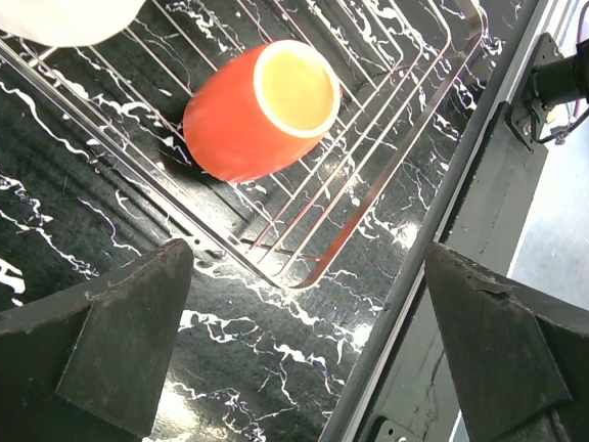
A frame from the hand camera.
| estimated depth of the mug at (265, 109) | 21.8 cm |
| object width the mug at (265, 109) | 7.2 cm |
